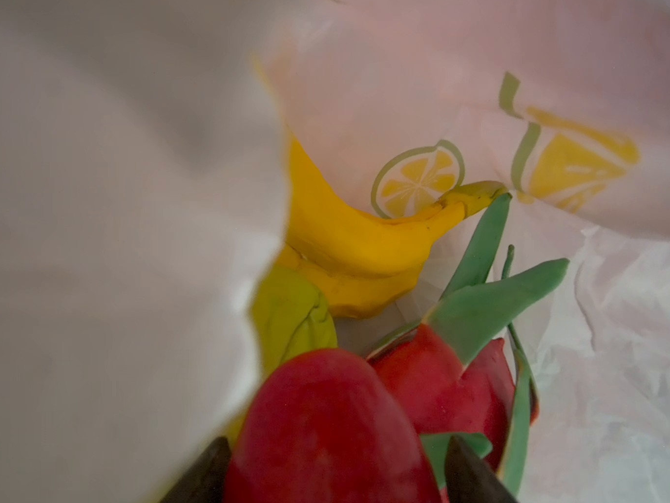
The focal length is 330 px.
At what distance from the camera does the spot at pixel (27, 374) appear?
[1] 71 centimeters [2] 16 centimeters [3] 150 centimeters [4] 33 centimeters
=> [2]
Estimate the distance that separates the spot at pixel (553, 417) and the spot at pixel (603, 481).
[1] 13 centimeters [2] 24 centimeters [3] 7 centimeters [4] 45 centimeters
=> [3]
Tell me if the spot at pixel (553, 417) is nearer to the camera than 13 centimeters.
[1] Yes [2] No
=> [2]
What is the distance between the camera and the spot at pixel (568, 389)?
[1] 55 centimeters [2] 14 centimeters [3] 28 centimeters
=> [3]
